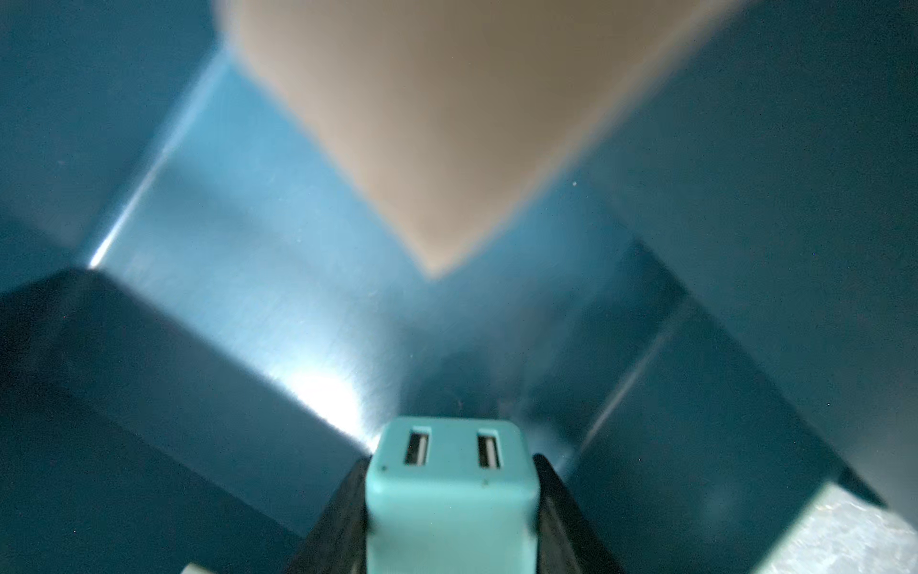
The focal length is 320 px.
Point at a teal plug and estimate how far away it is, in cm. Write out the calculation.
Position in the image: (451, 473)
Opposite edges: (366, 495), (539, 495)
Apparent size = 539 - 366 = 173 px
True size ≈ 3.6 cm
Depth = focal length × true size / apparent size = 320 × 3.6 / 173 = 6.7 cm
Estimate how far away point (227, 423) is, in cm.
11.5
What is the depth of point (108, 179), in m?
0.10
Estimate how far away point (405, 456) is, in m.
0.07
